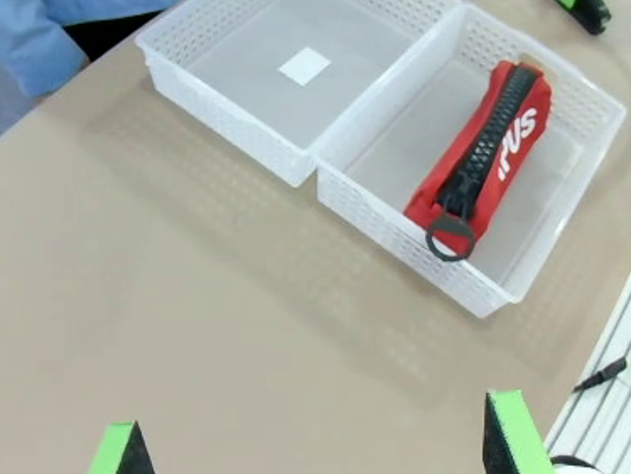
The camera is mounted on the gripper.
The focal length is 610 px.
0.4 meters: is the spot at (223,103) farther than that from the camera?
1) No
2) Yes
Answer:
2
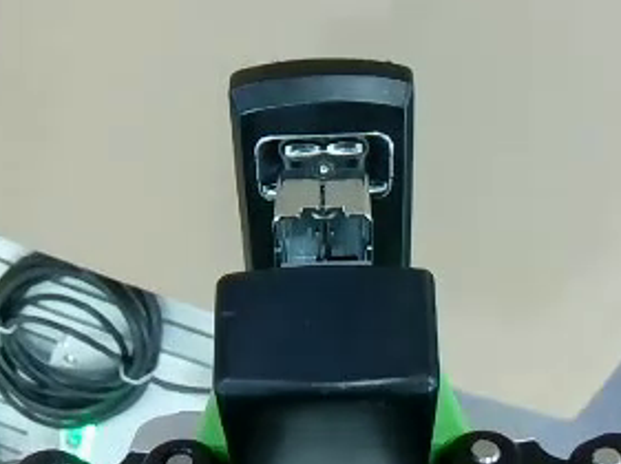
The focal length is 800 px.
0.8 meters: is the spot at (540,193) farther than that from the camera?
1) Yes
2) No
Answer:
2
